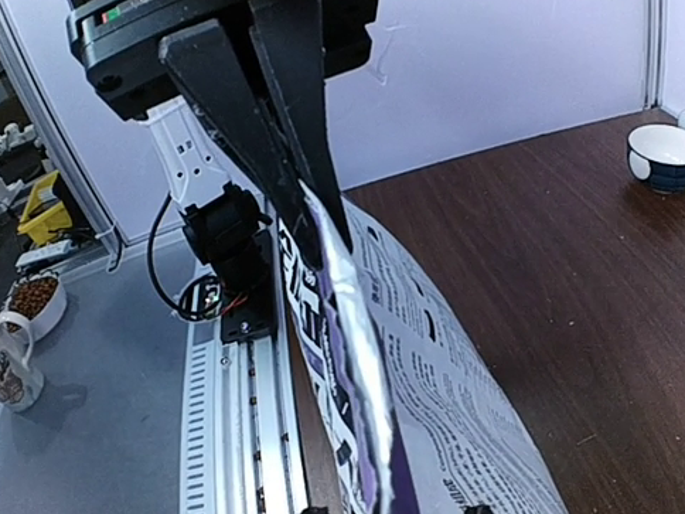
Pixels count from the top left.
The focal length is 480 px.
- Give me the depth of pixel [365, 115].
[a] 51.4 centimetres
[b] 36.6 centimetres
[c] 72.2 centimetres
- c
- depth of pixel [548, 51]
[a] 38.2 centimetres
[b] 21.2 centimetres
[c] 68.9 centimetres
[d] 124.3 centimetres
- c
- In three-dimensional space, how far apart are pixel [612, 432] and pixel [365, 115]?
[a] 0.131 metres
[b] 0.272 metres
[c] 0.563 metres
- c
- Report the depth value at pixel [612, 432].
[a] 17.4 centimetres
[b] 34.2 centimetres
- b
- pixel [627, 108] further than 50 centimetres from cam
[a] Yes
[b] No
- a
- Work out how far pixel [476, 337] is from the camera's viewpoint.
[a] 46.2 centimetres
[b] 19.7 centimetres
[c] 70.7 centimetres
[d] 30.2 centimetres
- a
